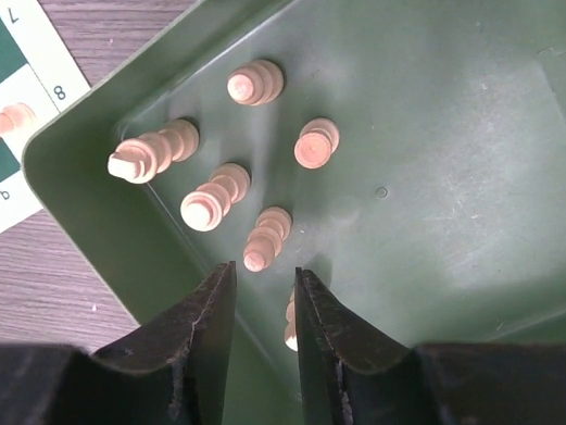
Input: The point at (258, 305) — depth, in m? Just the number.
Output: 0.215
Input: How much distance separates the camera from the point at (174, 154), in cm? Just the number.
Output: 17.3
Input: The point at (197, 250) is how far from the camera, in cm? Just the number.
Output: 20.9
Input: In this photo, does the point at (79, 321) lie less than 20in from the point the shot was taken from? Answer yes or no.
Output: Yes.
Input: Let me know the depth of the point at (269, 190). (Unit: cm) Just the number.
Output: 19.4
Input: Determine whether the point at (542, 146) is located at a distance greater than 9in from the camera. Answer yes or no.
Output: No.
